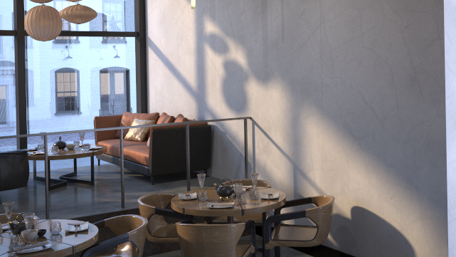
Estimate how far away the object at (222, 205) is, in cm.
565.8
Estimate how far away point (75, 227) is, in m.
4.96
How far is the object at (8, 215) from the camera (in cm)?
495.2
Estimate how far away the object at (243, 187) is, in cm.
645.9
